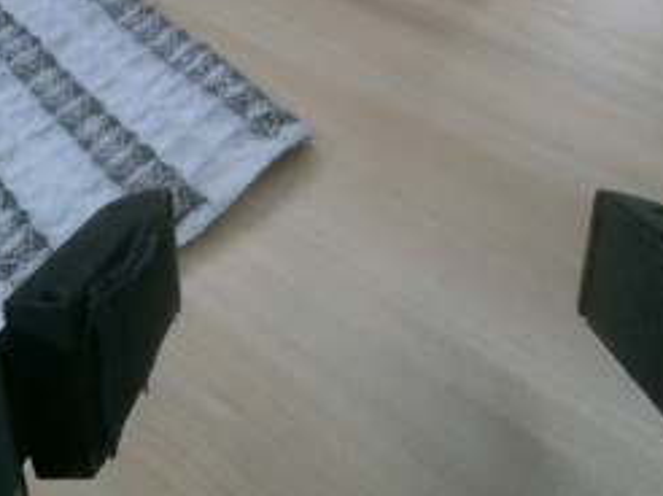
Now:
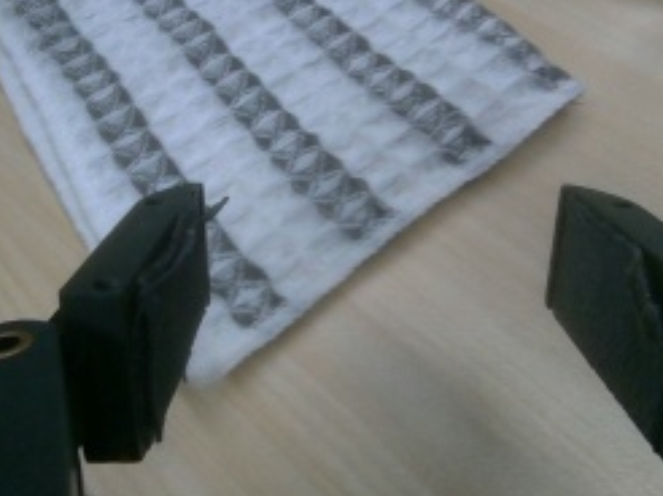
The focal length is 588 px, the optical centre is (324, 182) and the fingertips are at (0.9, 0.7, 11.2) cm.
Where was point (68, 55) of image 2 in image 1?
out of view
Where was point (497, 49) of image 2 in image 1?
[216, 100]
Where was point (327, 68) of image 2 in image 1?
[57, 136]
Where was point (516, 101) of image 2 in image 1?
[233, 153]
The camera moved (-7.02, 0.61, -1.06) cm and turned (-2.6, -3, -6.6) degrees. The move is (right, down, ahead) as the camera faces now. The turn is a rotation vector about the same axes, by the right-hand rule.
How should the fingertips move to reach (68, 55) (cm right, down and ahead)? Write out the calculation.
In image 1: out of view, so can't triangulate
Depth by eye ≈ 20.4 cm
Right of the camera = (x − centre x) × depth / focal length = (68 − 324) × 20.4 / 588 = -8.9 cm
Down from the camera = (y − centre y) × depth / focal length = (55 − 182) × 20.4 / 588 = -4.4 cm
Offset = (right, down, depth) − fingertips = (-8.9, -4.4, 20.4) − (0.9, 0.7, 11.2) = (-9.8, -5.1, 9.2) cm
Between the fingers? no
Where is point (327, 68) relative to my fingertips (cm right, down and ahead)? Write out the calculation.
In image 1: (57, 136)
Lens distortion: small
Corrected for the turn = (57, 136) rotated by (2.6, 3, 6.6) degrees = (100, 82)
Shift in x = 100 − 327 = -227 px
Pixels from centre = 100 − 324 = -224 px
Depth = (focal length × move right − pixels from centre × move ahead) / shift = (588 × (-7.02) − (-224) × (-1.06)) / (-227) = (-4127.76 − 237.44) / (-227) = -4365.2 / (-227) = 19.2 cm
Right of the camera = (x − centre x) × depth / focal length = (327 − 324) × 19.2 / 588 = 0.1 cm
Down from the camera = (y − centre y) × depth / focal length = (68 − 182) × 19.2 / 588 = -3.7 cm
Offset = (right, down, depth) − fingertips = (0.1, -3.7, 19.2) − (0.9, 0.7, 11.2) = (-0.8, -4.4, 8.0) cm
Between the fingers? no
